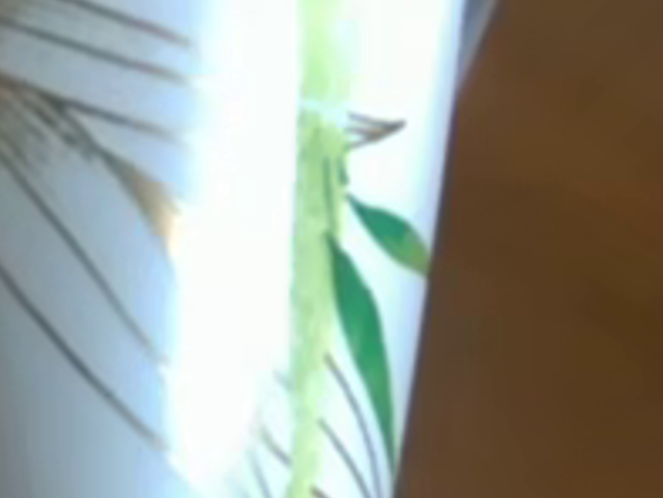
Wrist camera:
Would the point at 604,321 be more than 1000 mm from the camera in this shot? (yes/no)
no
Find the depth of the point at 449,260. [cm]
roughly 62.5 cm
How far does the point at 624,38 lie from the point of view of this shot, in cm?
roughly 62.7 cm
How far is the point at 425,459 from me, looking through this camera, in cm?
roughly 59.0 cm
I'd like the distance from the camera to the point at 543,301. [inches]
roughly 26.6 in
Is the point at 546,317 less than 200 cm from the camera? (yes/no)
yes
